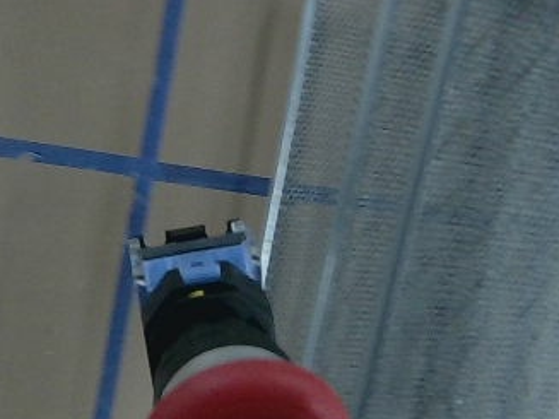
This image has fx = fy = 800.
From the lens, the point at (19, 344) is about 40.1 centimeters away.
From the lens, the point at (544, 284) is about 47.0 centimeters away.
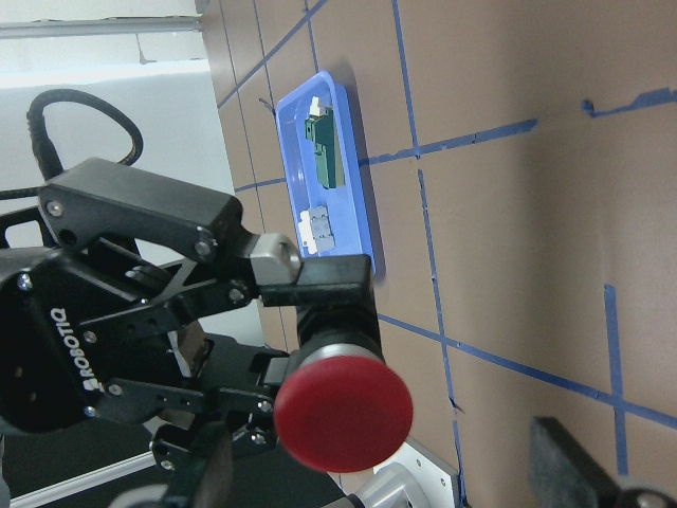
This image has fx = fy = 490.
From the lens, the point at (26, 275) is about 17.4 centimeters away.
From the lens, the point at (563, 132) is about 40.4 centimeters away.
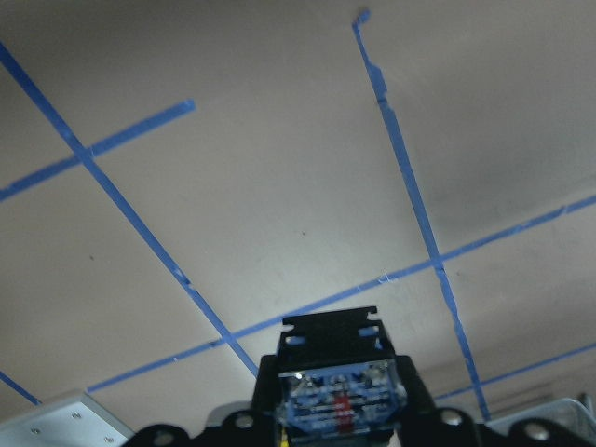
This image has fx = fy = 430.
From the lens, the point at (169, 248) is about 40.7 centimeters away.
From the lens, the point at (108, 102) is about 33.0 centimeters away.
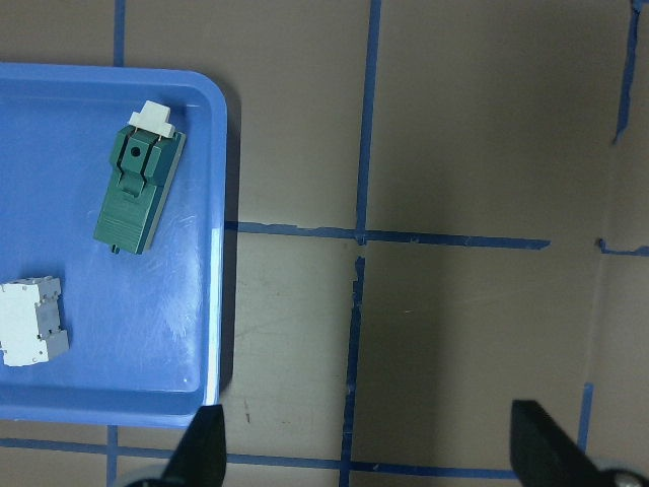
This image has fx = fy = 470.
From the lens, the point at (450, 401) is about 47.7 centimeters away.
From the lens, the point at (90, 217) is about 46.0 centimeters away.
